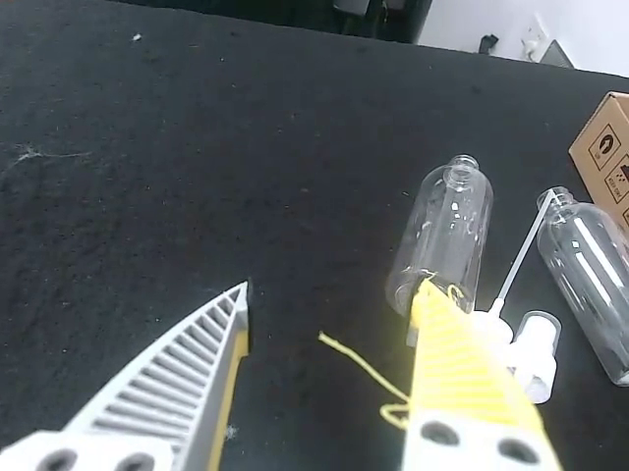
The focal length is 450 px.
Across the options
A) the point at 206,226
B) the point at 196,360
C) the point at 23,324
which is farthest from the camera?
the point at 206,226

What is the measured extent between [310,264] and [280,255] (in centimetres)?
1.7

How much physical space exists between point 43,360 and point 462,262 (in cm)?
19.0

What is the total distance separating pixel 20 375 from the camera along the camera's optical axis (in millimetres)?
187

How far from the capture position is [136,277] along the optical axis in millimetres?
224

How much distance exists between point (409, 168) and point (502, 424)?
0.23m

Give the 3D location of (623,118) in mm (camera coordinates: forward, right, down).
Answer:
(309, 222, -77)

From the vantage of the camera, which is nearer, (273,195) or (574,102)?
(273,195)

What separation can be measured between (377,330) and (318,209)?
0.269 feet

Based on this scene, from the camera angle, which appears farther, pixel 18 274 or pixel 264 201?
pixel 264 201

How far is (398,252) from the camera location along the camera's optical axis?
0.25 metres

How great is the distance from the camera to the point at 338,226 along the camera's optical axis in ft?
0.85

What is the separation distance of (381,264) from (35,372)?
0.559ft

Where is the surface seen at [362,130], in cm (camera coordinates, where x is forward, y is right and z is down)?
(32.1, 4.3, -7.1)

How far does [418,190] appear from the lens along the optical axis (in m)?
0.29

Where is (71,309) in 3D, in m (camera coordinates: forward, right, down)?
(0.209, -0.107, 0.038)

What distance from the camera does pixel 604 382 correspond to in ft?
0.70

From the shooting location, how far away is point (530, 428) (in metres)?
0.08

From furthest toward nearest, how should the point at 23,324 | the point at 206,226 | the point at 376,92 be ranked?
the point at 376,92
the point at 206,226
the point at 23,324

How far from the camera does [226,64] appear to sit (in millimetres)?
354

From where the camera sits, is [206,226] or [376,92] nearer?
[206,226]

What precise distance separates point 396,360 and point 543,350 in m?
0.07

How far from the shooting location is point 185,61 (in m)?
0.35
